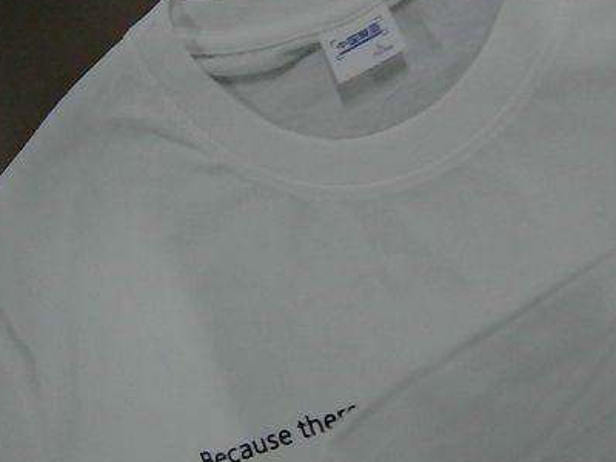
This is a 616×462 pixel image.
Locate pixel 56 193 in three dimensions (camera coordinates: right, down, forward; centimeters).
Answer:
(-12.2, -1.8, 33.8)

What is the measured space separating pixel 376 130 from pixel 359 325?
0.08 metres

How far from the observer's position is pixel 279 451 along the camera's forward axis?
31.3cm

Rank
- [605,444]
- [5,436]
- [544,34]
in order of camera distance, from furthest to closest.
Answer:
[5,436] > [544,34] > [605,444]

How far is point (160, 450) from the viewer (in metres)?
0.33

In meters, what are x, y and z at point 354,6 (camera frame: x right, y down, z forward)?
(0.019, -0.092, 0.291)

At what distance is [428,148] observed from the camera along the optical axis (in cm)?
28.9

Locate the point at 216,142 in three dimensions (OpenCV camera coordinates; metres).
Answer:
(-0.041, -0.039, 0.313)

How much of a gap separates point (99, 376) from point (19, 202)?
0.310 feet

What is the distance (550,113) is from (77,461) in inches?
10.39

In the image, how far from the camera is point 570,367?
24.0 centimetres

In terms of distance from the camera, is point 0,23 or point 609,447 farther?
point 0,23

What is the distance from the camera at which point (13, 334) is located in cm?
34.8

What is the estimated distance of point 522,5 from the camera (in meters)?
0.28

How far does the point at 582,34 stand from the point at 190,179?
0.17 m

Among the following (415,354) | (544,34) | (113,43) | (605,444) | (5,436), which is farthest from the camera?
(5,436)

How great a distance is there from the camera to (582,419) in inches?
9.48

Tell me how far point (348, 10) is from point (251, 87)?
5.3cm

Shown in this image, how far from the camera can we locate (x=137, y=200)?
32.6 centimetres

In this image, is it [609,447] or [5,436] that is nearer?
[609,447]

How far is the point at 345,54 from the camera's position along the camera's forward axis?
289mm

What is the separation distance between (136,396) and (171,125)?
12.7 centimetres

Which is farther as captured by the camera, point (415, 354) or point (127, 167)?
point (127, 167)
